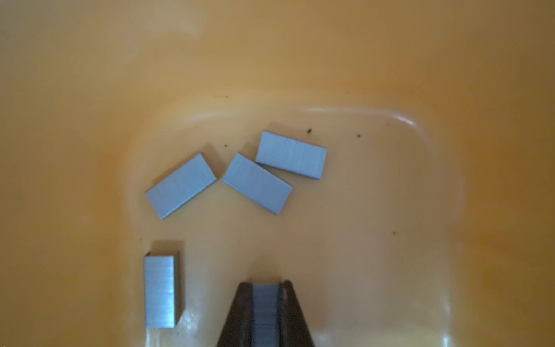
**Quick one: depth of the staple strip located at (265,317)?**
98 mm

**Quick check: how far is the staple strip located at (265,317) from the spot at pixel (228,170)?**
58 mm

**The spot at pixel (452,210) is how far from the camera?**
104 mm

**What is the direct line distance between the spot at pixel (190,217) and the spot at pixel (320,153)?**
59 mm

